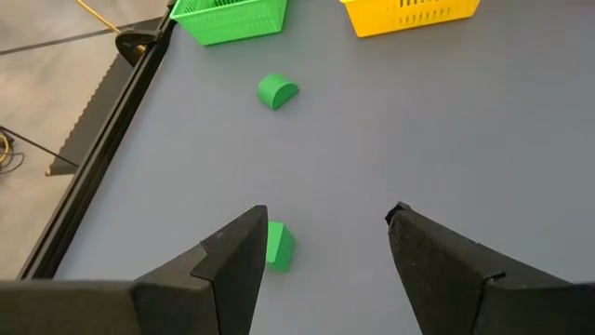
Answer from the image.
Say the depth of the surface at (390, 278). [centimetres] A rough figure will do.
Around 21 cm.
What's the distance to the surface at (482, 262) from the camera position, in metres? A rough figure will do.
Close to 0.06 m.
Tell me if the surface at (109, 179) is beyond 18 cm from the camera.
Yes.
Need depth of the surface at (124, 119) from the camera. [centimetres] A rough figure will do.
Depth: 39 cm.
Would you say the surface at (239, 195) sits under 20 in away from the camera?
Yes.
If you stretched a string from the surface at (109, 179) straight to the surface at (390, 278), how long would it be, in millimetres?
It's about 324 mm.
